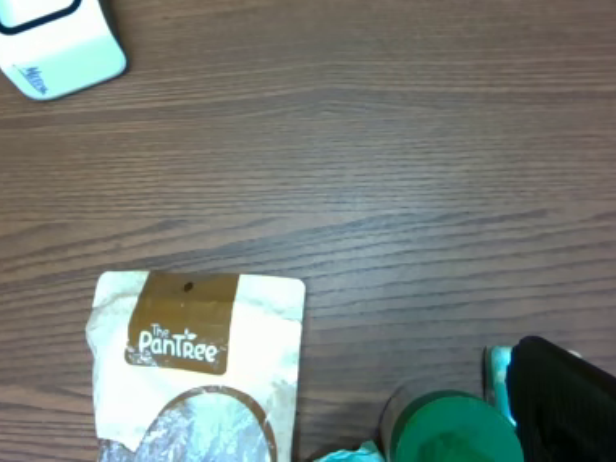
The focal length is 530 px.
1. What's the sideways correction so the jaws line up with the green-lidded jar at pixel (x=443, y=427)?
right by 92 mm
2. Along the approach direction, how far must the gripper still advance to reach the green-lidded jar at pixel (x=443, y=427)?
111 mm
3. I'm the arm. In my wrist camera, how far is the green-lidded jar at pixel (x=443, y=427) above or below where I'm pointing?
down by 154 mm
4. How far forward until the jaws are level with the brown PanTree pouch at pixel (x=191, y=333)?
188 mm
5. Is the target, the brown PanTree pouch at pixel (x=191, y=333), left or right of where the fingers are?
left
